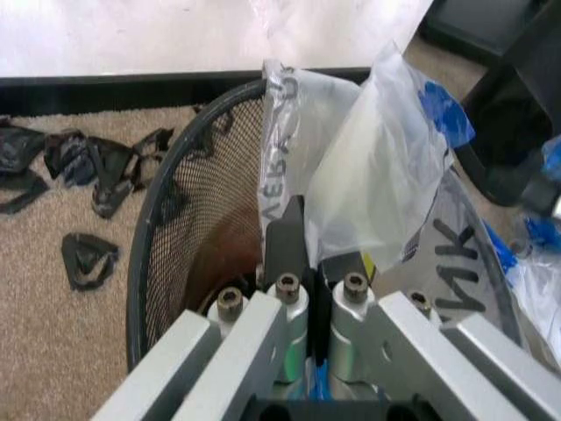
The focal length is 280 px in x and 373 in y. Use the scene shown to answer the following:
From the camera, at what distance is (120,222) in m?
0.402

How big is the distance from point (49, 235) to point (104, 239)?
0.065 metres

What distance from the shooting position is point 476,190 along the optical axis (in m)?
0.641

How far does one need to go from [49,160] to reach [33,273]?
0.125 metres

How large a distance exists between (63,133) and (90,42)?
4.59 inches

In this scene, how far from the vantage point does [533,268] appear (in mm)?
521

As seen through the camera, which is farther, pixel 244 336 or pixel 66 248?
pixel 66 248

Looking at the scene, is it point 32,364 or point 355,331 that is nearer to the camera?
point 355,331

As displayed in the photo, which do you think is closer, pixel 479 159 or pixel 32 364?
pixel 32 364

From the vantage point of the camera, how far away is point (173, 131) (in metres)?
0.479

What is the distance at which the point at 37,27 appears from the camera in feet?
1.114

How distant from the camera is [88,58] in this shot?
1.268 feet

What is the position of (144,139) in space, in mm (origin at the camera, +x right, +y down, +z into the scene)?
(-217, -88, 456)

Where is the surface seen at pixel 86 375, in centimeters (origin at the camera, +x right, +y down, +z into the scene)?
(-22.1, 13.9, 32.2)

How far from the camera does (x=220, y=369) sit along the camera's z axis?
63mm

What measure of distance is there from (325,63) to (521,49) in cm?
37.1

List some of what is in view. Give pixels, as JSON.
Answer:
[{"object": "trash bin", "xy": [188, 219]}]

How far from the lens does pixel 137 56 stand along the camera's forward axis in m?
0.408
